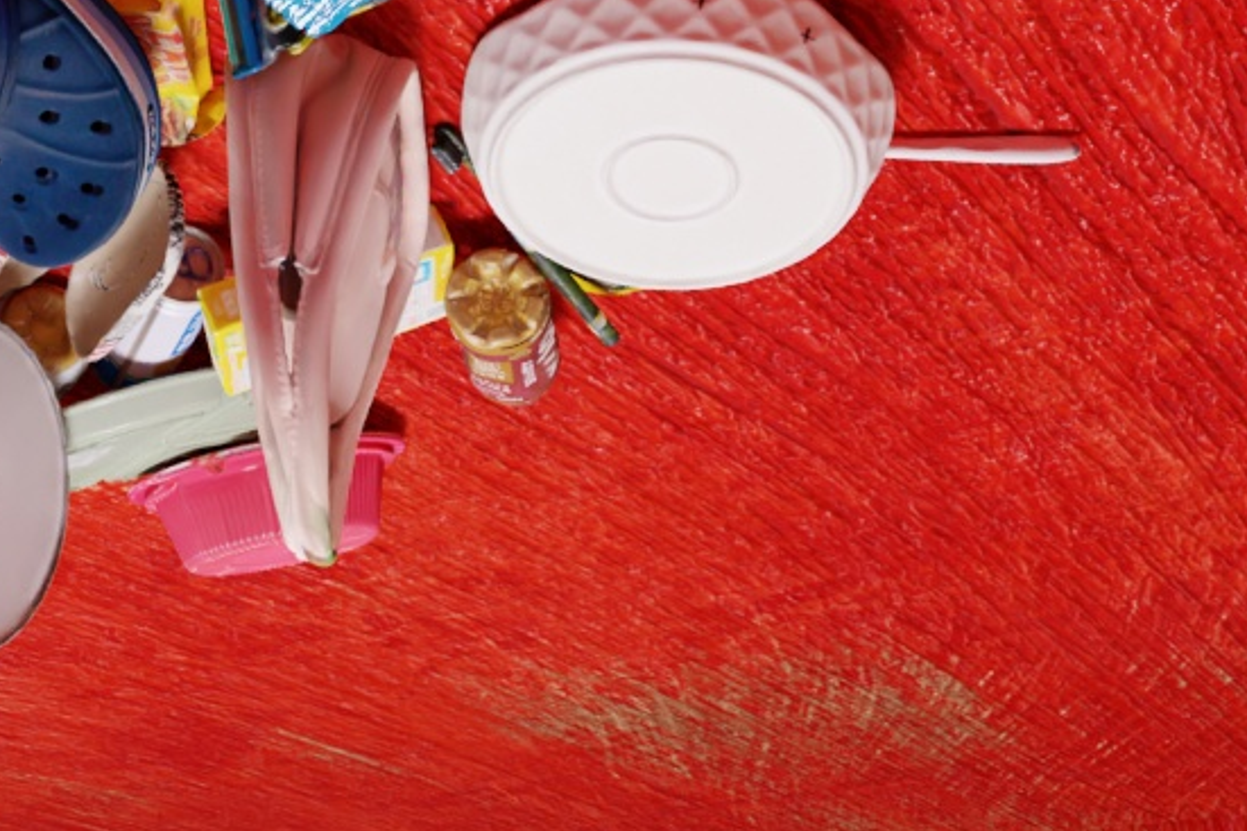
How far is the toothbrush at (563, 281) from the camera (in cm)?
110.0
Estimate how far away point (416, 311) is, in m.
1.133
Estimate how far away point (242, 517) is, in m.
1.379
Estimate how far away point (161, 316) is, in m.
1.167
